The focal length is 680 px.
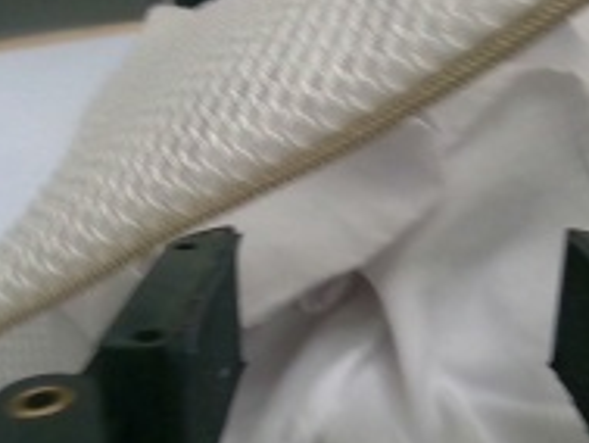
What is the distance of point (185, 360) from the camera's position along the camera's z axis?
7.4 cm

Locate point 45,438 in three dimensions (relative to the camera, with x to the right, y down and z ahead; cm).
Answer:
(-2.3, 2.0, 6.4)

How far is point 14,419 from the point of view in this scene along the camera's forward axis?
0.067 meters

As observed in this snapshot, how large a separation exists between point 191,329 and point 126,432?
13mm

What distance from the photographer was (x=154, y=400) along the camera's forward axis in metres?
0.074

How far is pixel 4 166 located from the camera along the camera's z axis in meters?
0.304

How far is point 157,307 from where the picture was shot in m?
0.082

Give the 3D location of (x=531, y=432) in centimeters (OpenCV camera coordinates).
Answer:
(5.9, 5.3, 16.4)

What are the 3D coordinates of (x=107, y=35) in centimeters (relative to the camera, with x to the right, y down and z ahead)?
(-12.2, -12.2, 45.8)

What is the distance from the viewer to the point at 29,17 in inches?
62.08

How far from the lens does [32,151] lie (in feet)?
1.039

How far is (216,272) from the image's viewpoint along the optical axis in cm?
9.1

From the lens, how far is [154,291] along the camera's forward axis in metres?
0.086
